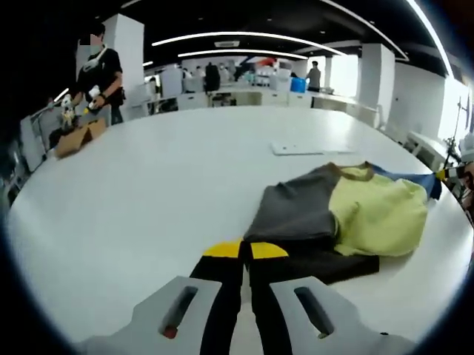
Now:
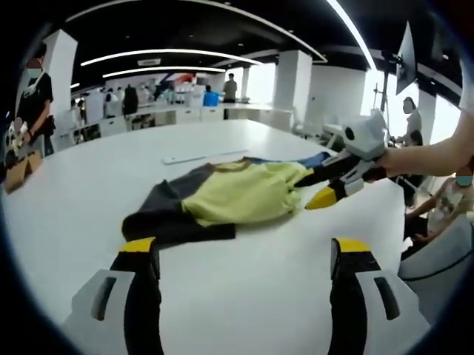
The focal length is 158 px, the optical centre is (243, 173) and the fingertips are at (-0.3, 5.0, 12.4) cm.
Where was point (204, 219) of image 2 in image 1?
[344, 245]
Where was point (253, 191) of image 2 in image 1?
[397, 214]
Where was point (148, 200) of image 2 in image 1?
[266, 205]
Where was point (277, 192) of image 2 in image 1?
[421, 222]
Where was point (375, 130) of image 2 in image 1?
out of view
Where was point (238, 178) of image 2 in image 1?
[381, 193]
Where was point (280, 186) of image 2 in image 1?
[424, 214]
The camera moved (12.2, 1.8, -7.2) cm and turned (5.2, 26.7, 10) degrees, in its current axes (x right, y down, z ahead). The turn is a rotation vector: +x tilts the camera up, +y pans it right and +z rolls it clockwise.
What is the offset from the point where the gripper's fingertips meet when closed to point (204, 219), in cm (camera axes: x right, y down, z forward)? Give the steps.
In image 1: (344, 245)
Lens distortion: too large to triangulate
Depth by eye ≈ 22.7 cm
Right of the camera ≈ -6.0 cm
Down from the camera ≈ 6.9 cm
Offset = (right, down, depth) - fingertips = (-6.0, 6.9, 22.7) - (-0.3, 5.0, 12.4) = (-5.7, 1.9, 10.3) cm
Between the fingers? no
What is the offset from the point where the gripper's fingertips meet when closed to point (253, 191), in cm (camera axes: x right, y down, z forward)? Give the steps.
In image 1: (397, 214)
Lens distortion: too large to triangulate
Depth by eye ≈ 26.7 cm
Right of the camera = (x - centre x) · depth / focal length = (253 - 243) · 26.7 / 158 = 1.7 cm
Down from the camera = (y - centre y) · depth / focal length = (191 - 173) · 26.7 / 158 = 3.0 cm
Offset = (right, down, depth) - fingertips = (1.7, 3.0, 26.7) - (-0.3, 5.0, 12.4) = (2.0, -2.0, 14.3) cm
Between the fingers? no
